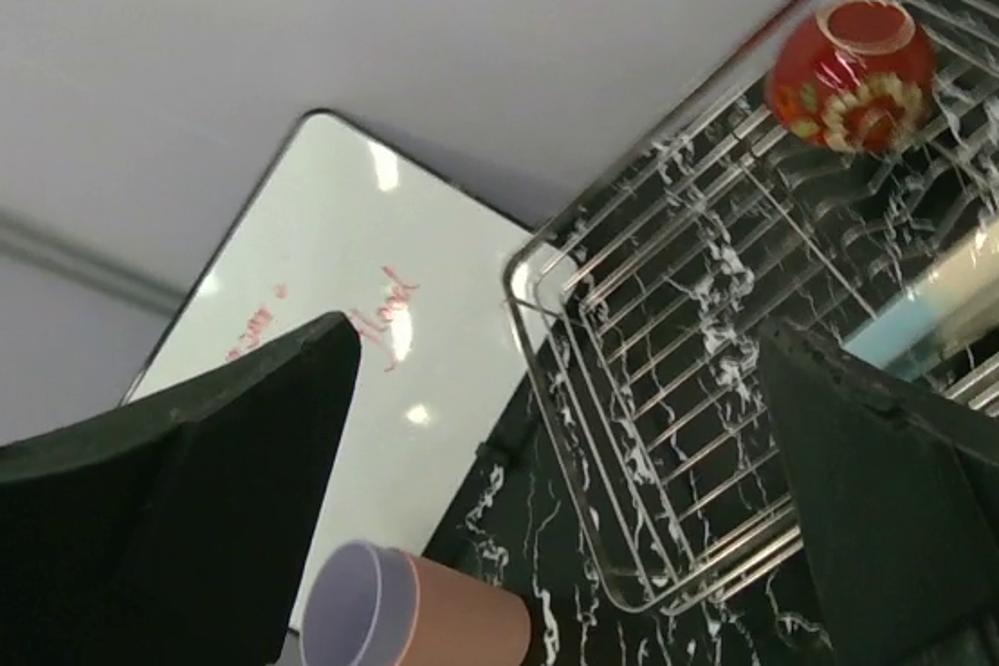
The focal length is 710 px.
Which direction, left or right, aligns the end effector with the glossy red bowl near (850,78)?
right
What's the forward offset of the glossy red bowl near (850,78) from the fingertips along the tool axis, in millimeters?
about 296 millimeters
